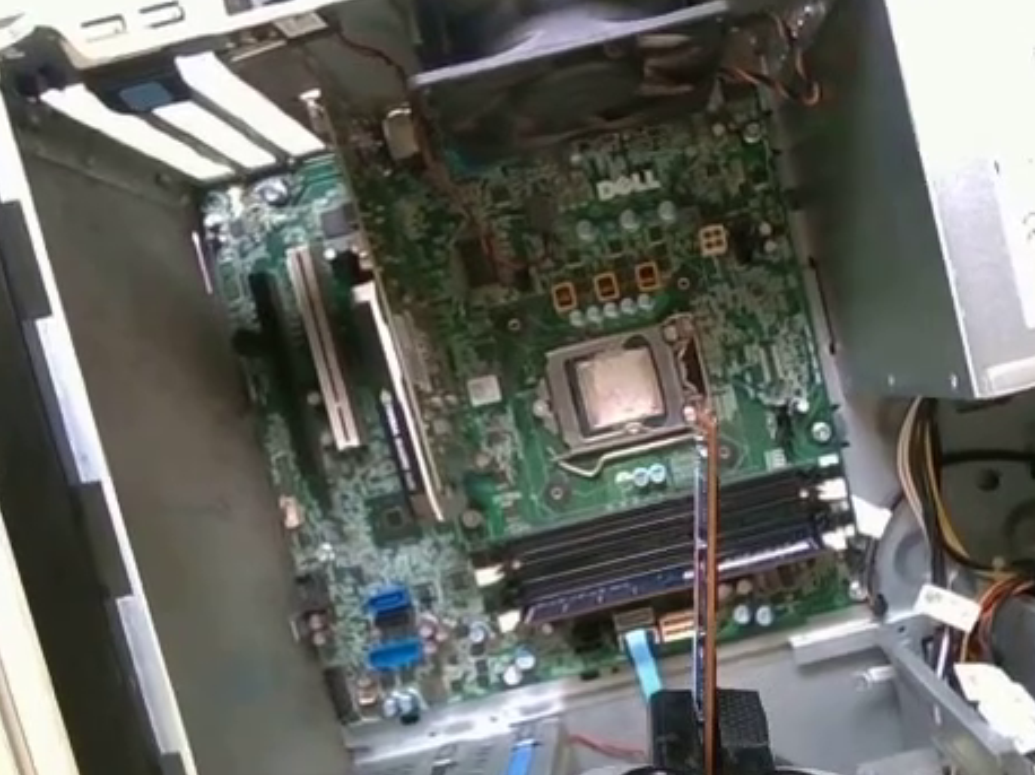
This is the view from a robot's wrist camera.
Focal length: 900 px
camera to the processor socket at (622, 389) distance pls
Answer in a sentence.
The processor socket at (622, 389) lies at roughly 0.383 metres from the camera.
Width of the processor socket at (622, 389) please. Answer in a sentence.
The processor socket at (622, 389) is approximately 0.046 metres in width.
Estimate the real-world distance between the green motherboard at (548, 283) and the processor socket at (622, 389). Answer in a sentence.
Measured in 3D, the distance from the green motherboard at (548, 283) to the processor socket at (622, 389) is 0.056 metres.
